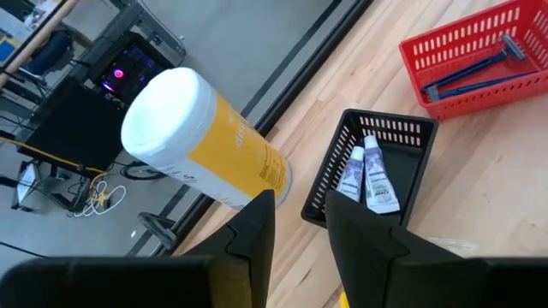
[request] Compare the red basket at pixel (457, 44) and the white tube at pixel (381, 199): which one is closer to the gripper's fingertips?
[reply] The white tube
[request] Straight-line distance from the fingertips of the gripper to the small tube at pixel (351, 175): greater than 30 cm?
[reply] No
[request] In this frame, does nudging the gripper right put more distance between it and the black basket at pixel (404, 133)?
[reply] No
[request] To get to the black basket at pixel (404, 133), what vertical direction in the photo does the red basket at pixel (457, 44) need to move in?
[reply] Down
